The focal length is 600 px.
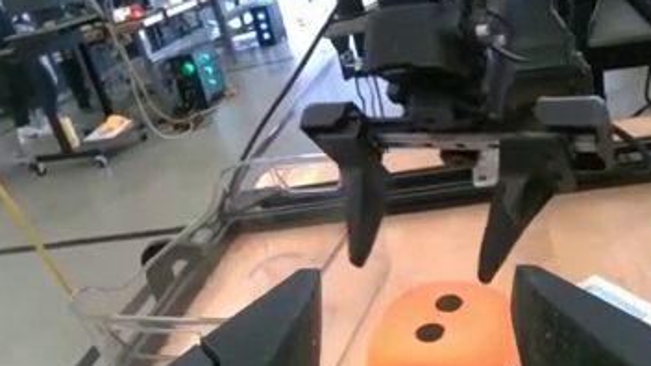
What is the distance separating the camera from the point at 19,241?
11.033ft

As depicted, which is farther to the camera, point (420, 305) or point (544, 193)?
point (420, 305)

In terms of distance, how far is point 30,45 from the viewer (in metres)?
4.075

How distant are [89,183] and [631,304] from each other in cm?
393.5

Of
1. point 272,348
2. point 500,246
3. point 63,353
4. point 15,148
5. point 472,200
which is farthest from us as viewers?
point 15,148

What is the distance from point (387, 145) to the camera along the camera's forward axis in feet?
1.231

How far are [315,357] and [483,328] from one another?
0.256 meters

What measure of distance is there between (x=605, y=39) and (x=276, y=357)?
892mm

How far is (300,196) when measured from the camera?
0.707 m

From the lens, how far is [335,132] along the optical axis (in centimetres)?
36.1

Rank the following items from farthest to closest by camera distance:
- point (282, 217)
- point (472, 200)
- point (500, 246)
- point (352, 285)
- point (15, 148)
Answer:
point (15, 148)
point (282, 217)
point (472, 200)
point (352, 285)
point (500, 246)

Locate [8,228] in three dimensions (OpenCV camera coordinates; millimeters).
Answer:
(-1854, 265, 3600)

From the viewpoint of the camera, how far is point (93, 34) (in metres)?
4.303

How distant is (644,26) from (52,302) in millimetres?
2489

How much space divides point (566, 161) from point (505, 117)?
4.4cm

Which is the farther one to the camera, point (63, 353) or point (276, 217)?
point (63, 353)

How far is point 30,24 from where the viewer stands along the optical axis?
4.219m

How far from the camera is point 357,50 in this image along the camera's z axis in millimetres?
1071

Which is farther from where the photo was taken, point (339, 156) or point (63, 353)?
point (63, 353)

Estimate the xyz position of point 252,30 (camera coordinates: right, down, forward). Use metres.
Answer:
(-0.644, -1.367, 5.399)

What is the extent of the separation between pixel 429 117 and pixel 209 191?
9.854ft

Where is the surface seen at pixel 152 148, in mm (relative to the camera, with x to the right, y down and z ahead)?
(-1219, -244, 4322)

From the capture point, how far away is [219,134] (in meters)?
4.255
